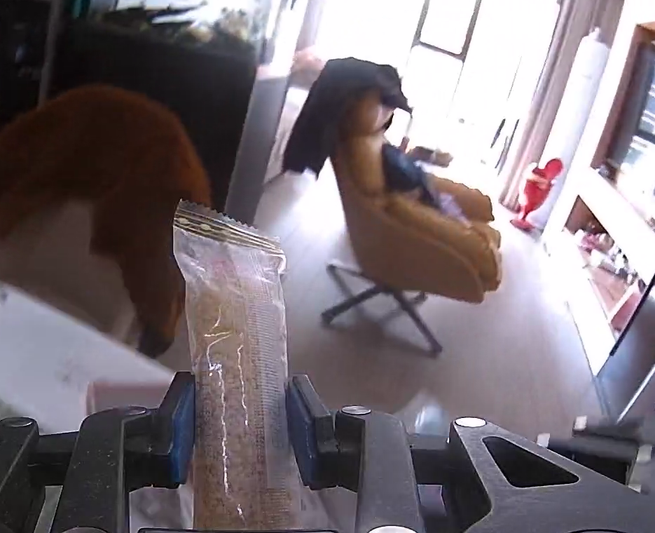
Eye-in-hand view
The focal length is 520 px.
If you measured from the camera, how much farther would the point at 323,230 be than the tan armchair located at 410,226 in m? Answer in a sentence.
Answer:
Relative to the tan armchair located at 410,226, the point at 323,230 is further back by 1.11 m.
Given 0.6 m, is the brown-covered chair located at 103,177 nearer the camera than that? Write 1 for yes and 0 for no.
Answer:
0
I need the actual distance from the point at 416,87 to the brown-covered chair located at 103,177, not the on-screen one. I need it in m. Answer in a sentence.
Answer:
The distance of the point at 416,87 from the brown-covered chair located at 103,177 is about 4.08 m.
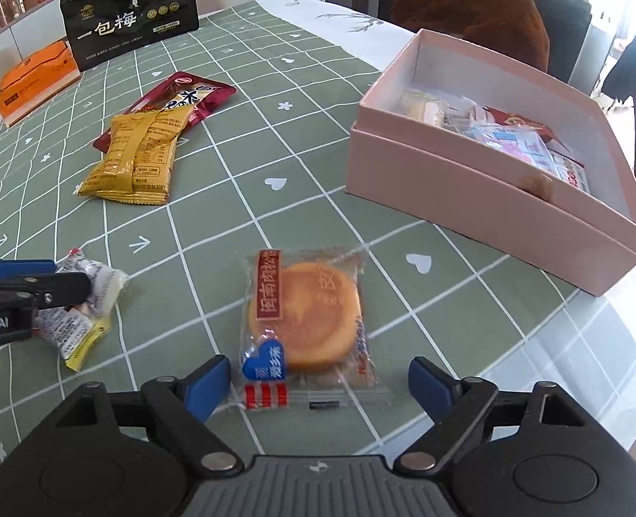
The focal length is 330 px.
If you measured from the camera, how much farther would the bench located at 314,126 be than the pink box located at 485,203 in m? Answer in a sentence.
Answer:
Relative to the pink box located at 485,203, the bench located at 314,126 is further back by 0.09 m.
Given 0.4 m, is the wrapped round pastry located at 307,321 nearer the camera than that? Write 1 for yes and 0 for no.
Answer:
1
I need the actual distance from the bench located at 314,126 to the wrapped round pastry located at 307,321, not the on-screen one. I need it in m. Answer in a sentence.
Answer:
The distance of the bench located at 314,126 from the wrapped round pastry located at 307,321 is about 0.18 m.
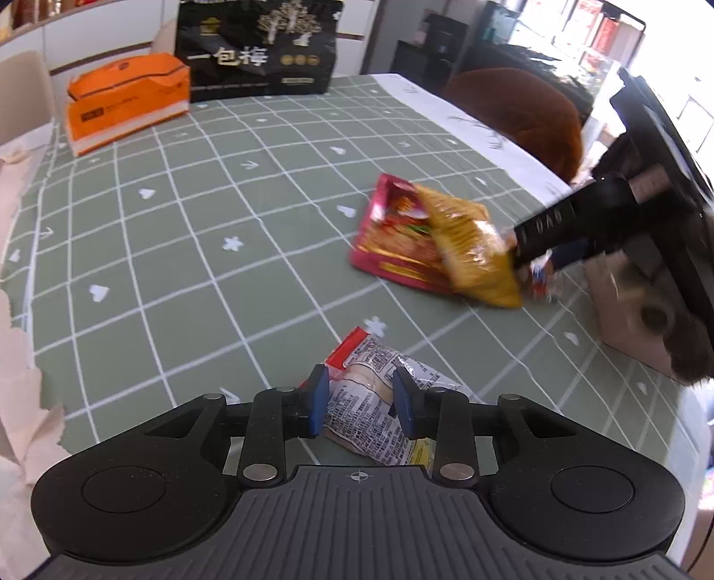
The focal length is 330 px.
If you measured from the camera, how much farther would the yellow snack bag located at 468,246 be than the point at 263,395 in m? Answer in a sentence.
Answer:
Relative to the point at 263,395, the yellow snack bag located at 468,246 is further back by 0.14 m.
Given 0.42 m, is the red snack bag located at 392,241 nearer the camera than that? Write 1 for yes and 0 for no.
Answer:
1
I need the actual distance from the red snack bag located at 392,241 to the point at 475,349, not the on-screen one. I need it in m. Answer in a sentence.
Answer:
The distance of the red snack bag located at 392,241 from the point at 475,349 is about 0.10 m.
